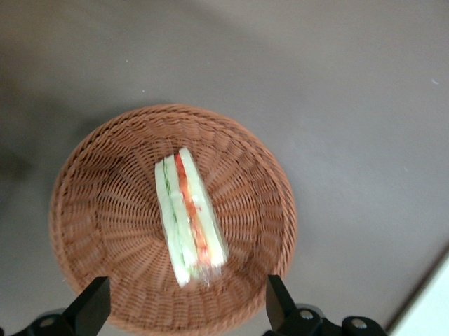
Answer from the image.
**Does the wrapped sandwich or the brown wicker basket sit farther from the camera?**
The brown wicker basket is deeper.

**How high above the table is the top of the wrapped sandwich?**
It reaches 12.5 cm.

